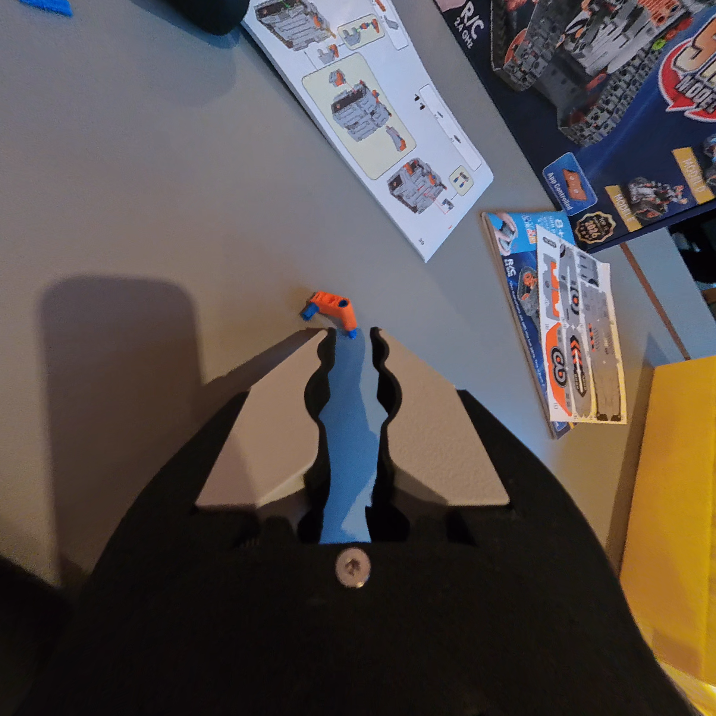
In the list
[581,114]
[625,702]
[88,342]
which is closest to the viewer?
[625,702]

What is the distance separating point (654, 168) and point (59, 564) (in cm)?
41.5

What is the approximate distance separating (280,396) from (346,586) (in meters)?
0.055

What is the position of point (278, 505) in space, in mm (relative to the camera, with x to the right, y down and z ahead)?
(-17, 32, 65)

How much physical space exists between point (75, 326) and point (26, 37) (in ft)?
0.377

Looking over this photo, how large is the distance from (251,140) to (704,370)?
1.470 ft

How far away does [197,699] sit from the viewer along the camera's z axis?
38 millimetres

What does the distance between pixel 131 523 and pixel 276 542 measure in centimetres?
3.0

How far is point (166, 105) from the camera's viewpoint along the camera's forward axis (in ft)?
0.448

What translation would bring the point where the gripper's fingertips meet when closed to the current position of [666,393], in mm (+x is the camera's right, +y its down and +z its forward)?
(326, 51, 162)

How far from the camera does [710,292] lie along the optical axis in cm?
182.4

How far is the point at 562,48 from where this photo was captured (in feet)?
0.737

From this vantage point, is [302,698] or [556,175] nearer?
[302,698]

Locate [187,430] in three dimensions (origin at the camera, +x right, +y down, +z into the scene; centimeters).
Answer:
(-6.8, 2.9, 12.0)

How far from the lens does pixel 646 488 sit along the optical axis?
0.886ft

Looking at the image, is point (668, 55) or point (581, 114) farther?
point (581, 114)

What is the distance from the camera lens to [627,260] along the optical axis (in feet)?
1.185

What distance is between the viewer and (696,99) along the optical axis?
7.94 inches

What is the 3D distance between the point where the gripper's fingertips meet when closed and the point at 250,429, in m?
0.083

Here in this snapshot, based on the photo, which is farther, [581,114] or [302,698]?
[581,114]

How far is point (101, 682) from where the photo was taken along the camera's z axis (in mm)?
39

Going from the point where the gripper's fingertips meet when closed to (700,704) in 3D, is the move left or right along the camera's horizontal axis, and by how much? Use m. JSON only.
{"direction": "right", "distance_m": 0.245}

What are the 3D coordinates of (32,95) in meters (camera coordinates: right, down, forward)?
(-0.123, -0.099, 0.114)

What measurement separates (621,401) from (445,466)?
0.324m

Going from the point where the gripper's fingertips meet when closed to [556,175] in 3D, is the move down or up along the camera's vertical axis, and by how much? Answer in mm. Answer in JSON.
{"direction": "up", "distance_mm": 156}

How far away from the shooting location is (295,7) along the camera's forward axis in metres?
0.172

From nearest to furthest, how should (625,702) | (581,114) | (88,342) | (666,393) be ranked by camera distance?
1. (625,702)
2. (88,342)
3. (581,114)
4. (666,393)
